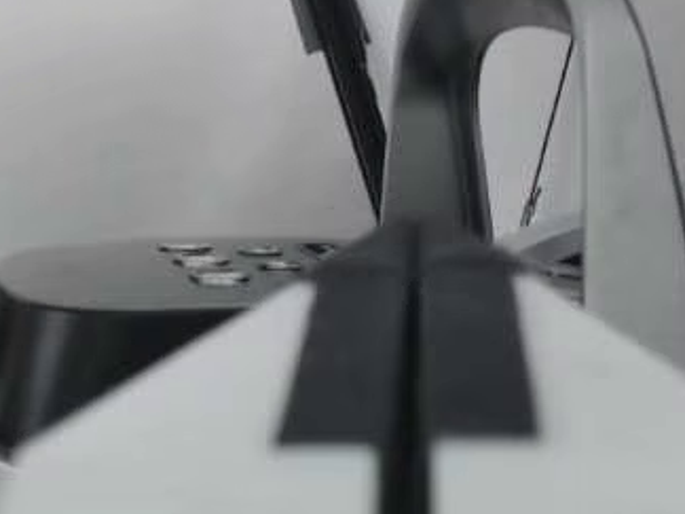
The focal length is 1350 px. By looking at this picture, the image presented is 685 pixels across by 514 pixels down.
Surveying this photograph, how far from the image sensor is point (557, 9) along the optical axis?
9.58 inches

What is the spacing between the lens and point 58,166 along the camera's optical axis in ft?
2.869

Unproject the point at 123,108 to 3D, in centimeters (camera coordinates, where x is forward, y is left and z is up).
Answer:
(85.9, 13.8, 9.4)

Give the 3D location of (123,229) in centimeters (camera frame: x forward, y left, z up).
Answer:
(89.3, 14.4, 1.8)

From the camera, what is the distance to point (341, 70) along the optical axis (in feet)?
2.726

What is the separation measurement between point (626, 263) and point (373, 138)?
0.645m

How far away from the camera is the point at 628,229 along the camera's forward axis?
0.209 m

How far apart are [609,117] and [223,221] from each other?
685 mm

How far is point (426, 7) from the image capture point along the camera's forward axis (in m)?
0.283

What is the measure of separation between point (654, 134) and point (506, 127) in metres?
0.476

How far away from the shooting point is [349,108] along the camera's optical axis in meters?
0.839

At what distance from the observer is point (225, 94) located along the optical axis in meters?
0.854

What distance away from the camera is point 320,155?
87.0 centimetres

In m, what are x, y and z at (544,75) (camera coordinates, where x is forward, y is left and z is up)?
(0.627, -0.094, 0.085)

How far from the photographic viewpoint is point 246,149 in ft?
2.850
